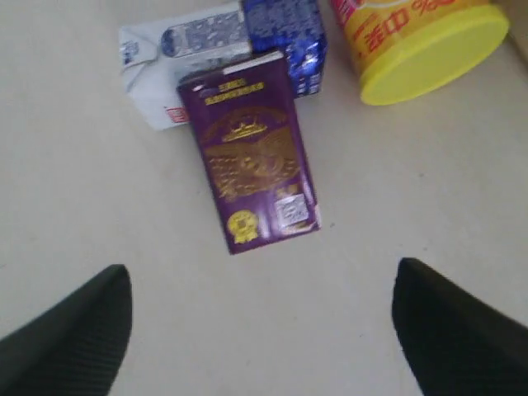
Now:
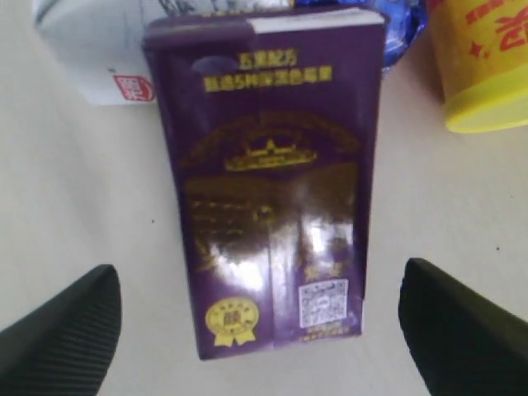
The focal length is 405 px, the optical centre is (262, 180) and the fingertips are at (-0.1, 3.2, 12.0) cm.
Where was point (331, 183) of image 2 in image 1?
[279, 139]
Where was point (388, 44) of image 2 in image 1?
[309, 63]
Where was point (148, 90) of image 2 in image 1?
[185, 114]
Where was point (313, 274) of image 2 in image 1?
[282, 193]
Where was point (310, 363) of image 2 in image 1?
[297, 253]
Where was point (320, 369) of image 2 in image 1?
[303, 256]
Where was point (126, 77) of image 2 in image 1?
[173, 109]
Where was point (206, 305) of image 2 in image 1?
[226, 217]
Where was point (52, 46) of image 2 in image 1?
[133, 100]
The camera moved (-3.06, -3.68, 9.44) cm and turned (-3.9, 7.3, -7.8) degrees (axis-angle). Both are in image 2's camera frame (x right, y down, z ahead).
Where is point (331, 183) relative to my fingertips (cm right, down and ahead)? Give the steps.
Match in image 1: (279, 139)
Lens distortion: small
Corrected for the turn = (279, 139) rotated by (3.9, -7.3, 7.8) degrees = (235, 110)
Disparity in x = 235 - 331 = -96 px
Pixels from centre = 235 - 262 = -27 px
Depth = (focal length * move right - pixels from centre * move ahead) / disparity = (405 * (-3.06) - (-27) * 9.44) / (-96) = (-1239.3 - (-254.88)) / (-96) = -984.42 / (-96) = 10.3 cm
Right of the camera = (x - centre x) * depth / focal length = (331 - 262) * 10.3 / 405 = 1.8 cm
Down from the camera = (y - centre y) * depth / focal length = (183 - 180) * 10.3 / 405 = 0.1 cm
From the fingertips = (right, down, depth) - fingertips = (1.8, 0.1, 10.3) - (-0.1, 3.2, 12.0) = (1.9, -3.1, -1.7) cm
Between the fingers? no
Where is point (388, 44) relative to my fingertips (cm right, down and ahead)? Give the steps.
Match in image 1: (309, 63)
Lens distortion: small
Corrected for the turn = (309, 63) rotated by (3.9, -7.3, 7.8) degrees = (275, 38)
Disparity in x = 275 - 388 = -113 px
Pixels from centre = 275 - 262 = 13 px
Depth = (focal length * move right - pixels from centre * move ahead) / disparity = (405 * (-3.06) - 13 * 9.44) / (-113) = (-1239.3 - 122.72) / (-113) = -1362.02 / (-113) = 12.1 cm
Right of the camera = (x - centre x) * depth / focal length = (388 - 262) * 12.1 / 405 = 3.8 cm
Down from the camera = (y - centre y) * depth / focal length = (44 - 180) * 12.1 / 405 = -4.1 cm
From the fingertips = (right, down, depth) - fingertips = (3.8, -4.1, 12.1) - (-0.1, 3.2, 12.0) = (3.9, -7.3, 0.1) cm
Between the fingers? no
